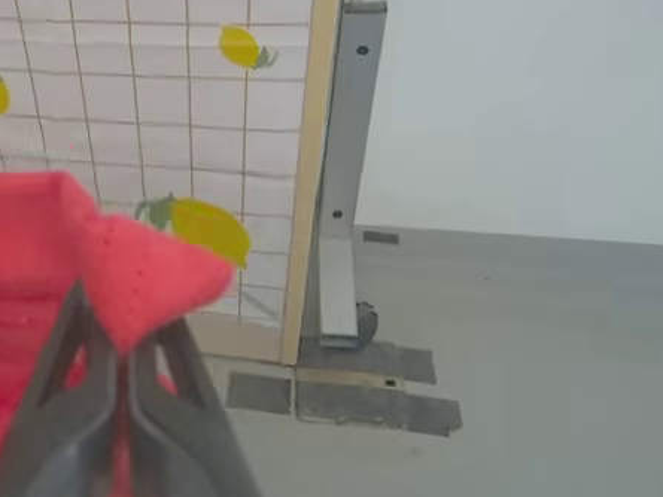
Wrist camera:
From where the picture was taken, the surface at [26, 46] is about 0.607 m away.
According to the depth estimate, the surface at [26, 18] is 0.589 m from the camera.
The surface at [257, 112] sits 0.657 m from the camera.
